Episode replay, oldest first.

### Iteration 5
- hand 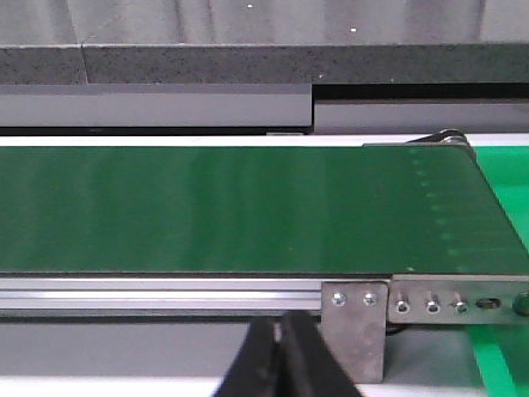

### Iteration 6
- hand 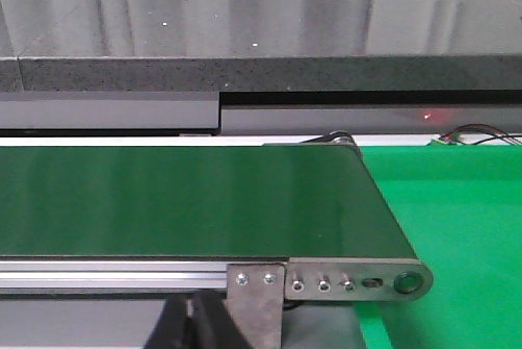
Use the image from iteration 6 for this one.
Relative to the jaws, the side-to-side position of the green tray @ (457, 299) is 18.1 centimetres to the right.
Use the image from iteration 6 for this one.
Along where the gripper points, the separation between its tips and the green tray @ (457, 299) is 21.1 centimetres.
